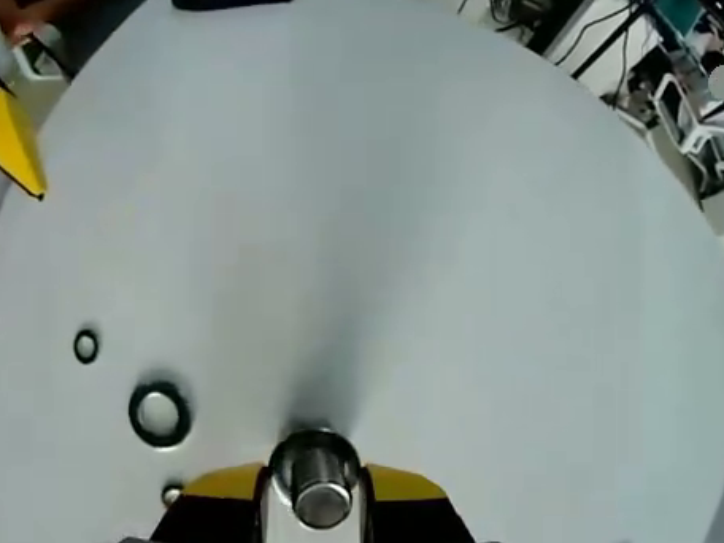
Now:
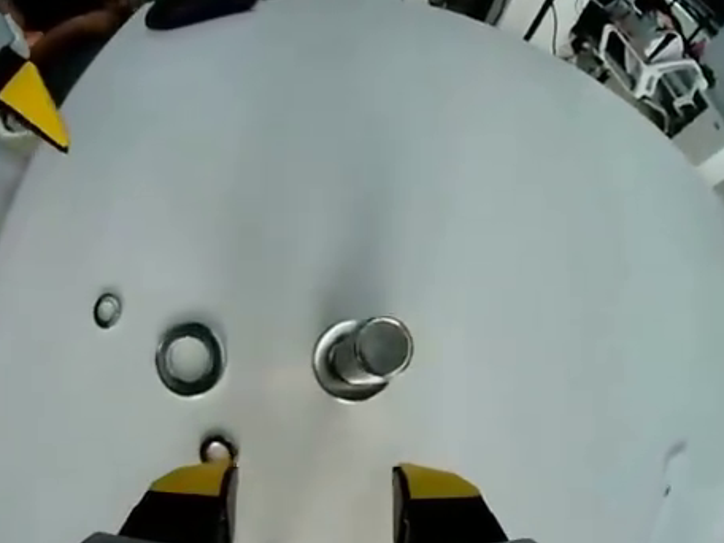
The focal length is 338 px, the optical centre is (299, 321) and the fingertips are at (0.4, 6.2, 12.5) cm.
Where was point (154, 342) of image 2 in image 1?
[128, 390]
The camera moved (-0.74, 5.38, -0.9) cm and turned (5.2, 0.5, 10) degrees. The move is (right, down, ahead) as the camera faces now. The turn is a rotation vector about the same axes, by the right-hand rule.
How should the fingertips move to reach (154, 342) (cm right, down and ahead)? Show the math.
Same point in image 1: (128, 390)
Lens distortion: too large to triangulate
Depth by eye ≈ 16.0 cm
Right of the camera ≈ -7.3 cm
Down from the camera ≈ 1.0 cm
Offset = (right, down, depth) - fingertips = (-7.3, 1.0, 16.0) - (0.4, 6.2, 12.5) = (-7.7, -5.2, 3.5) cm
Between the fingers? no
